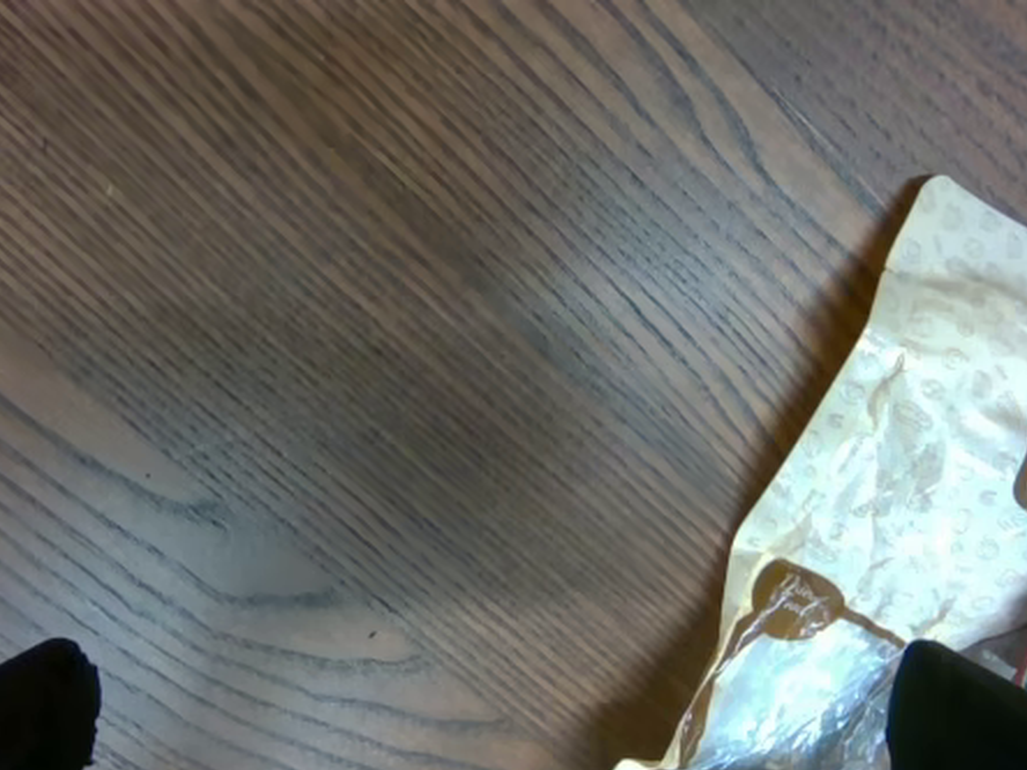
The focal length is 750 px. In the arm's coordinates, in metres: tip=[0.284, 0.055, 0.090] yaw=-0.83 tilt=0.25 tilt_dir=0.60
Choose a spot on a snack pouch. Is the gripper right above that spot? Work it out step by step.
Snack pouch: pixel (1005, 449)
Where the gripper would land: (461, 469)
Gap right in the picture ≈ 0.122 m
Gap up in the picture ≈ 0.012 m
Picture right, in the arm's axes = (cos(yaw), sin(yaw)) = (cos(-0.83), sin(-0.83)) = (0.675, -0.738)
Picture up, in the arm's axes = (-sin(yaw), cos(yaw)) = (0.738, 0.675)
Move = gap right × picture right + gap up × picture up = 0.122 × (0.675, -0.738) + 0.012 × (0.738, 0.675) = (0.091, -0.082) m
Goal = tip + move = (0.284, 0.055) + (0.091, -0.082) = (0.375, -0.027) m
Distance to move = √(0.091² + (-0.082)²) = 0.122 m
Lined up (within 0.02 m)? 0.122 ≥ 0.02, so no
